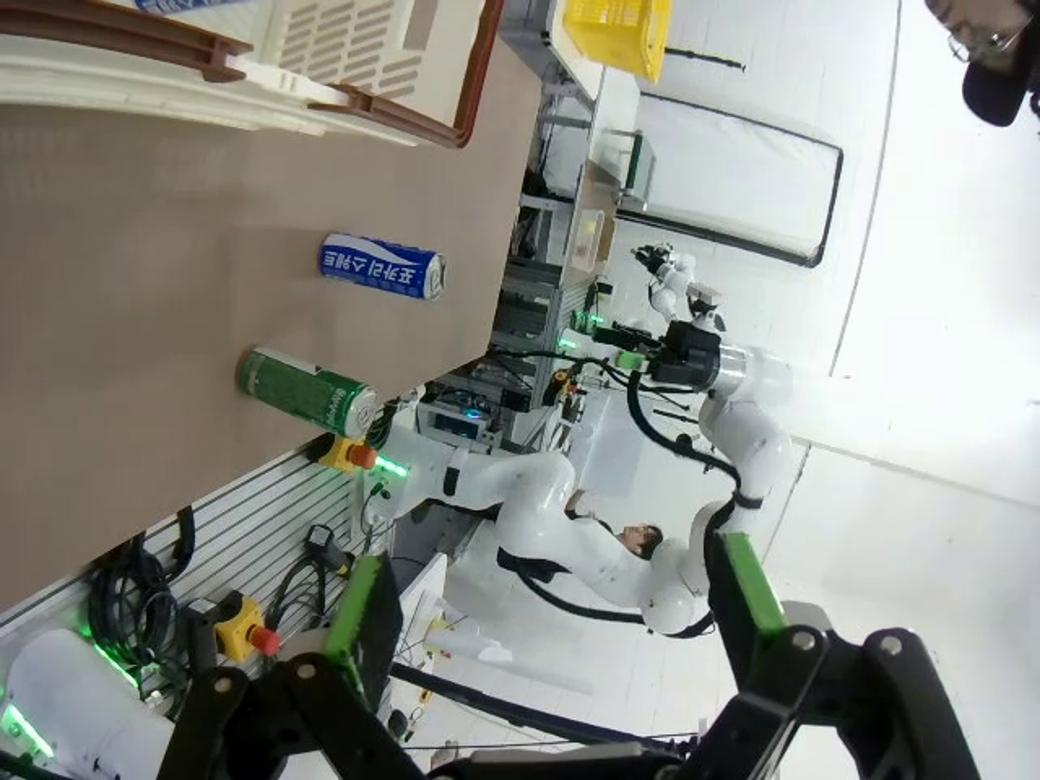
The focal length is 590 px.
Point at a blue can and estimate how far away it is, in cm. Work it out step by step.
Location: (382, 268)
Edge pixels: (377, 287), (386, 243)
Apparent size = sqrt((386 - 377)^2 + (287 - 243)^2) = 45 px
True size ≈ 4.7 cm
Distance from the camera = focal length * true size / apparent size = 590 * 4.7 / 45 = 61.6 cm
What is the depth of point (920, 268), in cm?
373.7
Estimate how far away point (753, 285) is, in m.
4.225
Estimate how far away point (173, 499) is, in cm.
46.6
